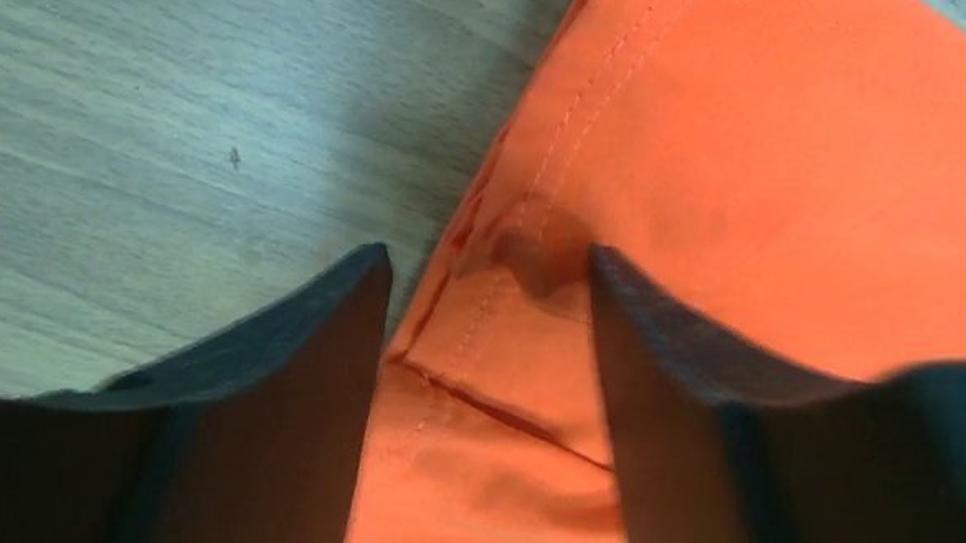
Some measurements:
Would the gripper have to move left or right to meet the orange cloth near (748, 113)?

right

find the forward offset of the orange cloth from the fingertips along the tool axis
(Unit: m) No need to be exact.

0.03

